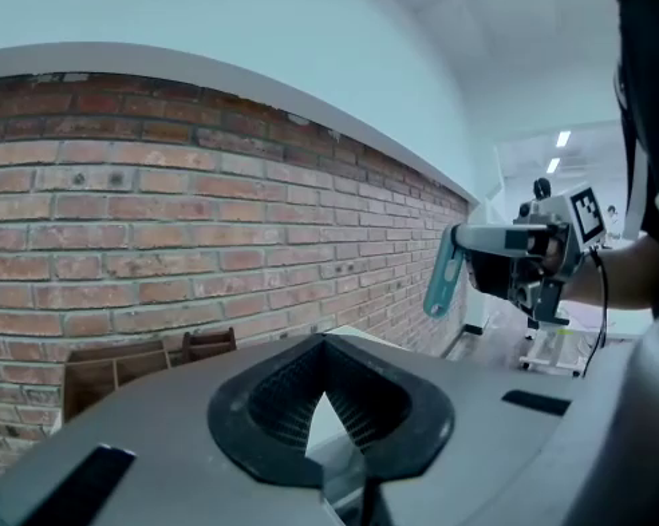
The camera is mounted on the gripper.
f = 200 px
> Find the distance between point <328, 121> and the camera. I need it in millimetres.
508 mm or so.
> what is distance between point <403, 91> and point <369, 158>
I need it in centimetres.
Just about 38.0 cm.
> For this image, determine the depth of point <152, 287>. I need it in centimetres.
It's roughly 33.7 cm from the lens.
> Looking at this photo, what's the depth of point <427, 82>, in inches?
It's about 35.3 in away.
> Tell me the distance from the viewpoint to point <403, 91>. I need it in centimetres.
Roughly 68.5 cm from the viewpoint.
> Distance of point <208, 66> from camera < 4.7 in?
No
